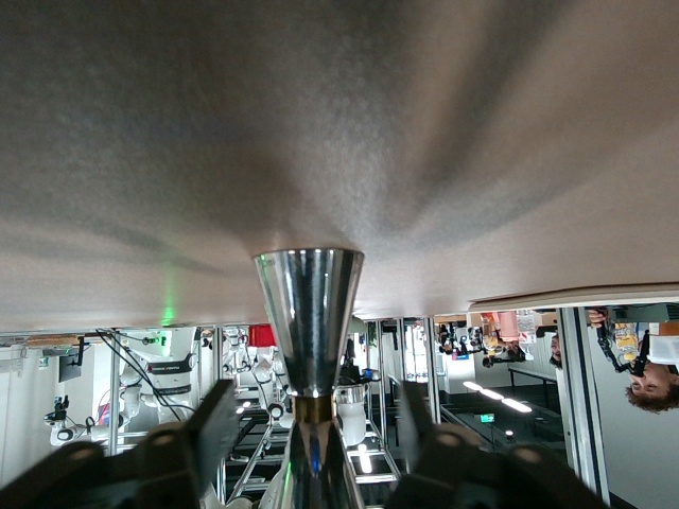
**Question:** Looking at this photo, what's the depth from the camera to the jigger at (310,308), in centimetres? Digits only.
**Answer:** 13.5

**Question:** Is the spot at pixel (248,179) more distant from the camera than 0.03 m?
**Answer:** yes

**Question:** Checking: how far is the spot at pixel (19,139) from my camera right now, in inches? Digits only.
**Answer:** 2.2

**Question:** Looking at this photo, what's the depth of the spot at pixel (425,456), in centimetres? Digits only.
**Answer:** 10.6

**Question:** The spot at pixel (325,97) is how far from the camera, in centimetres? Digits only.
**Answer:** 4.9

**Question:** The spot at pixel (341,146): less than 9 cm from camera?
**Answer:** yes

